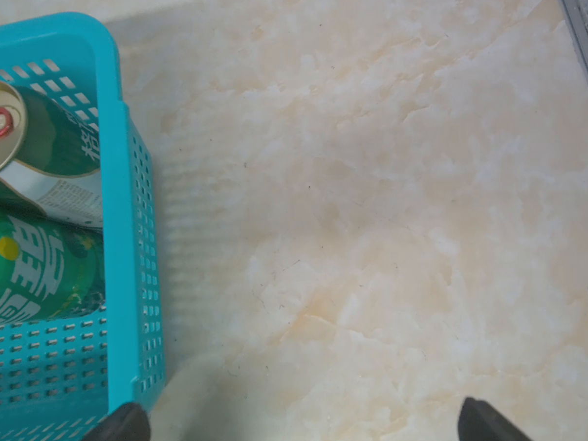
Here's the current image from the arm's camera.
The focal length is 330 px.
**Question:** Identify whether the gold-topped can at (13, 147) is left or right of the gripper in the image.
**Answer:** left

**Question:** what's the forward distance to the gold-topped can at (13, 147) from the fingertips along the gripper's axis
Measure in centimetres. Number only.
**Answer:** 10.2

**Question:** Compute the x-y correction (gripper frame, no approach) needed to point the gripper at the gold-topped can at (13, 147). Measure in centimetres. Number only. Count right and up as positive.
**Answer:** (-15.1, 4.3)

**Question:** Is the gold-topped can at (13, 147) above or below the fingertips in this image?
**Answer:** above

